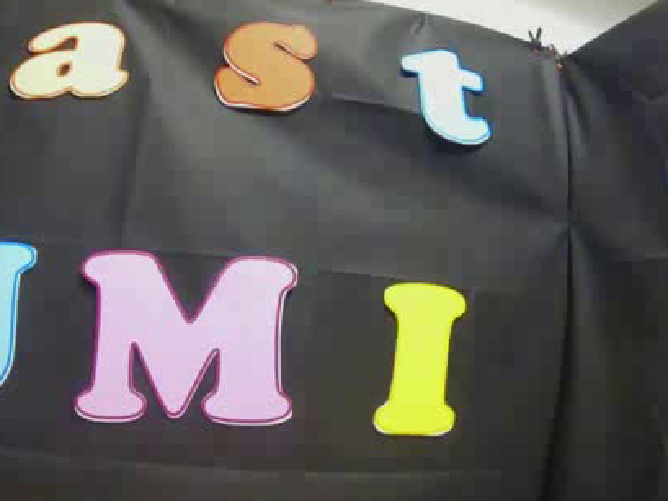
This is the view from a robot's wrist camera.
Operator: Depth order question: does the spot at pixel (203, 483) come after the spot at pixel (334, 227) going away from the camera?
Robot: Nope.
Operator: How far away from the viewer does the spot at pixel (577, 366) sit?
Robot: 0.987 meters.
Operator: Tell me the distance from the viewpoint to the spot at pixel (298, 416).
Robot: 0.827 meters.
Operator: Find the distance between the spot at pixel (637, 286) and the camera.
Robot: 0.908 meters.
